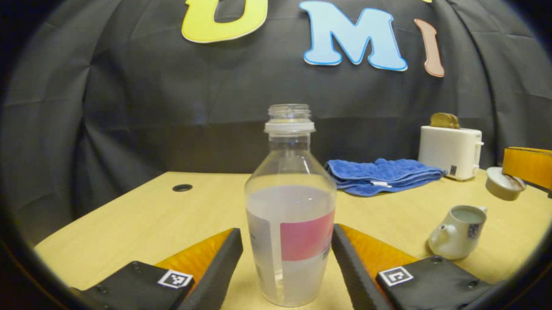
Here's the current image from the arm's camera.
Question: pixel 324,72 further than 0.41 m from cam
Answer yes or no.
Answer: Yes.

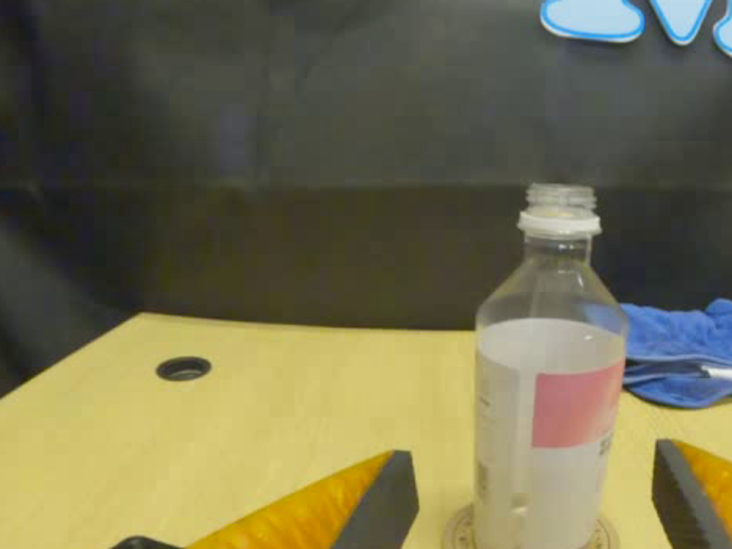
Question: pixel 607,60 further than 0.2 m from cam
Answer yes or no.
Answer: Yes.

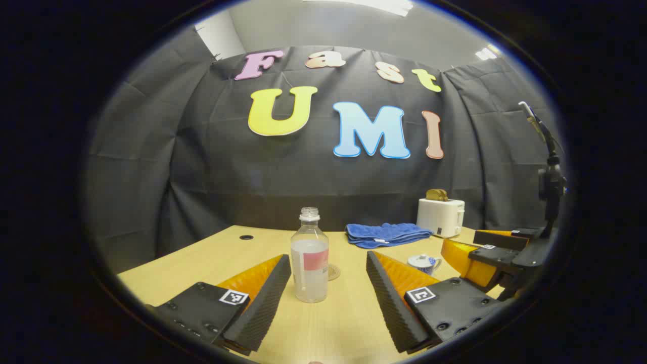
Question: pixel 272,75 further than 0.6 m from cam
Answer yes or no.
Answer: Yes.

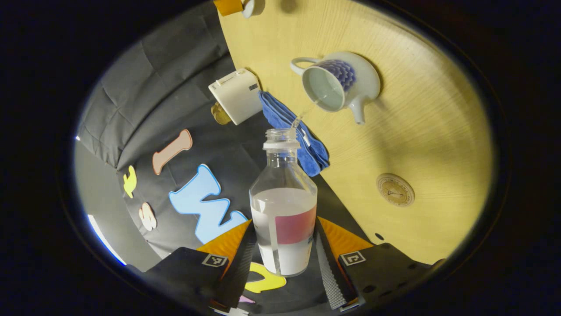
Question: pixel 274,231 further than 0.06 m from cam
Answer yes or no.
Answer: Yes.

